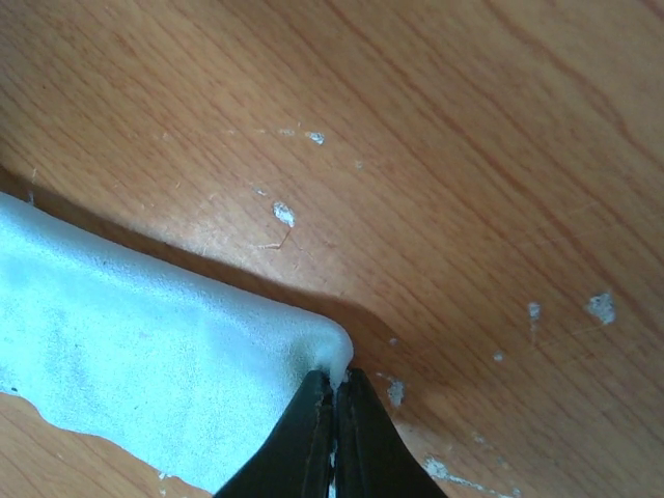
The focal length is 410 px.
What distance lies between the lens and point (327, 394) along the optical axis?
0.08 metres

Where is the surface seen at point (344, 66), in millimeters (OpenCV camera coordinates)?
(3, -36, 81)

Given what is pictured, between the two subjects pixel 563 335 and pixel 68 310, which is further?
pixel 68 310

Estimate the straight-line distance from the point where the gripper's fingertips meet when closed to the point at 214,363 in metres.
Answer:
0.03

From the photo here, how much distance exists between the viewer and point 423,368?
91 mm

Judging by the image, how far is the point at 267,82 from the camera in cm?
8.6

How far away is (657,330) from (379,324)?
2.12 inches

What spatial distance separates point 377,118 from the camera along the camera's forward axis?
0.269 ft

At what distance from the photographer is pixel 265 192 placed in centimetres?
9.2

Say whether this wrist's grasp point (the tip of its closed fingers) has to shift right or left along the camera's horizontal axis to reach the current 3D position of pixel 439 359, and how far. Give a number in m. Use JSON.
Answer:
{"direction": "right", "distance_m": 0.022}

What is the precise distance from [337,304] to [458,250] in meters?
0.03

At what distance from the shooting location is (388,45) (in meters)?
0.08

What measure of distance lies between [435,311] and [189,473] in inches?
3.31

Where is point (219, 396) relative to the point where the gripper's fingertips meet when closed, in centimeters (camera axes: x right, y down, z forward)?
(-3.0, 0.6, 0.9)

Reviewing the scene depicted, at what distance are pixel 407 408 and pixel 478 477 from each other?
2.3 centimetres

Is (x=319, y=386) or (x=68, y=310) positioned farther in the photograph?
(x=68, y=310)

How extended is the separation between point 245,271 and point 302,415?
39 mm

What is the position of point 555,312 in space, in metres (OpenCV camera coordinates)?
(0.045, 0.013, 0.081)

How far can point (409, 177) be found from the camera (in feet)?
0.27

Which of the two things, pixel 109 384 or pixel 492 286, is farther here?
pixel 109 384

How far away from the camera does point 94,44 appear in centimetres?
9.4

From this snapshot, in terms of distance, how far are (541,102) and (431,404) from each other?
0.07 m

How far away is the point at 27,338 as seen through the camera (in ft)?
0.38

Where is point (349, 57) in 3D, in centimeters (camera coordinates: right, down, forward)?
(0.3, -3.8, 8.1)

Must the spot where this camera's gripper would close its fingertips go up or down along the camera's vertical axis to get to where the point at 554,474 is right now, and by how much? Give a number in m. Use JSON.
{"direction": "down", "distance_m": 0.017}
